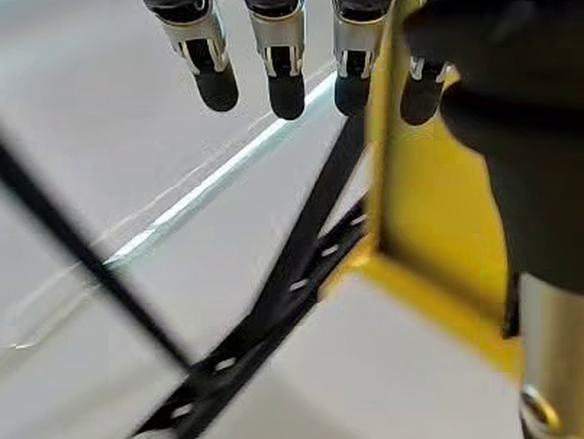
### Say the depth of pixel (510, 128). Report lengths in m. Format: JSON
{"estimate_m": 0.064}

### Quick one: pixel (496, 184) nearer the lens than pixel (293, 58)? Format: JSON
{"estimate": true}

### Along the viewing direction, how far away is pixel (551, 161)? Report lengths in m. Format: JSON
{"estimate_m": 0.063}

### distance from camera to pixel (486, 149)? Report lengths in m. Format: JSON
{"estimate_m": 0.069}

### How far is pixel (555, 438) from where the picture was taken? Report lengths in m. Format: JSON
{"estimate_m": 0.119}

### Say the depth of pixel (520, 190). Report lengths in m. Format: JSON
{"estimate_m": 0.071}

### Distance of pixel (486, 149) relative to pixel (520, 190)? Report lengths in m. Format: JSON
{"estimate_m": 0.009}

